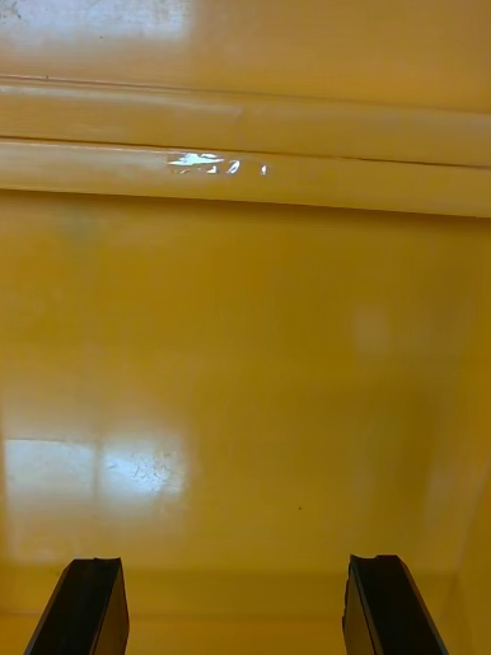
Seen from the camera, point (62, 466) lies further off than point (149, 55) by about seven centimetres.
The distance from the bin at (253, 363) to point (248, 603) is seventeen centimetres.
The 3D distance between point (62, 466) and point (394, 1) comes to twenty-seven centimetres.
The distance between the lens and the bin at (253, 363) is twenty-five centimetres.
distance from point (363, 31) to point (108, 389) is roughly twenty centimetres
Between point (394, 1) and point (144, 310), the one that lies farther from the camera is point (144, 310).
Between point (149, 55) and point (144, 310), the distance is eleven centimetres.
